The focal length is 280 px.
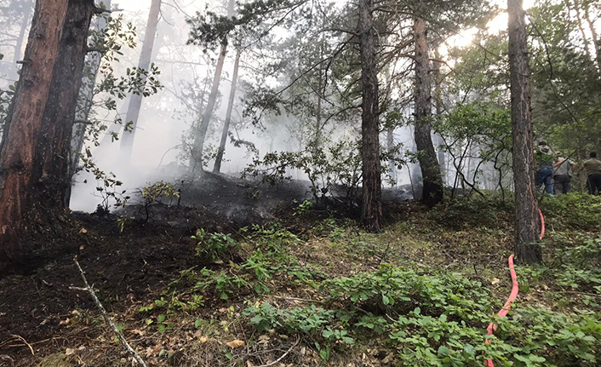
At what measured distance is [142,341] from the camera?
87.2 inches

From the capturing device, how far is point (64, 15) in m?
3.87

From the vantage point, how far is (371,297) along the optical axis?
260cm

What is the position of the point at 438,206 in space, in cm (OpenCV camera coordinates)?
(379, 63, 759)

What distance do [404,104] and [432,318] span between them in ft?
29.3

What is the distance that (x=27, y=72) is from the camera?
350 centimetres

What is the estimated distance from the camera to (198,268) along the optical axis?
3.41m

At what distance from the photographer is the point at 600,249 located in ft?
11.4

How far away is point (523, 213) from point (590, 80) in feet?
30.6

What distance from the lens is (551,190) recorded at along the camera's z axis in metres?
8.30

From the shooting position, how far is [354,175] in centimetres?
742

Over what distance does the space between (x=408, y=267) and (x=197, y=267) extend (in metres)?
2.75

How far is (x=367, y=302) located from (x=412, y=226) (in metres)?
4.34

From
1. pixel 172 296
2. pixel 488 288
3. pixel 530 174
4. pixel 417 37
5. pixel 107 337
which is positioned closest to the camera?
pixel 107 337

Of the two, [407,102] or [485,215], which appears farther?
[407,102]

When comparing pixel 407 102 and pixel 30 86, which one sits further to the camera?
pixel 407 102

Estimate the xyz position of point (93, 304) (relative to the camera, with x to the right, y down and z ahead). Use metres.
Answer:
(-1.97, 1.15, 2.63)

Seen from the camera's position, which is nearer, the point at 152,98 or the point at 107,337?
the point at 107,337

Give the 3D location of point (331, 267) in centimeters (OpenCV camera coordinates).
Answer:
(45, 121, 398)

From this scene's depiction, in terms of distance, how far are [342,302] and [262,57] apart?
11.5m

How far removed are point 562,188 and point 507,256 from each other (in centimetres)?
728

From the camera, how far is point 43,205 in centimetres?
411

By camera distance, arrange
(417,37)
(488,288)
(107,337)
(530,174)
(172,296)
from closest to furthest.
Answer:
(107,337), (172,296), (488,288), (530,174), (417,37)
